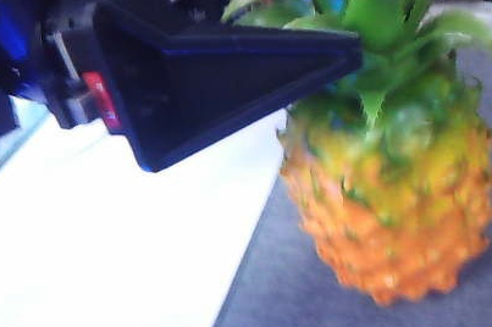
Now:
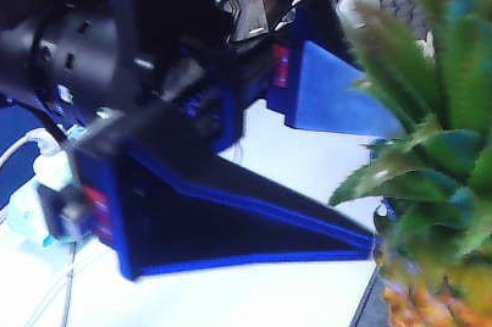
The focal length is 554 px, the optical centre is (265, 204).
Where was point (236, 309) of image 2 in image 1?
[130, 252]
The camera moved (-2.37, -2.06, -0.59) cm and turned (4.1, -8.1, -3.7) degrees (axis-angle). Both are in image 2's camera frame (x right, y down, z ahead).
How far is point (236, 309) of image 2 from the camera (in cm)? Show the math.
In image 1: (130, 252)
Lens distortion: small
Without the rotation = (130, 252) rotated by (-4.1, 8.1, 3.7) degrees = (206, 284)
Shift in x = 206 - 236 = -30 px
Pixels from centre = 206 - 265 = -59 px
Depth = (focal length × move right - pixels from centre × move ahead) / shift = (554 × (-2.37) - (-59) × (-0.59)) / (-30) = (-1312.98 - 34.81) / (-30) = -1347.79 / (-30) = 44.9 cm
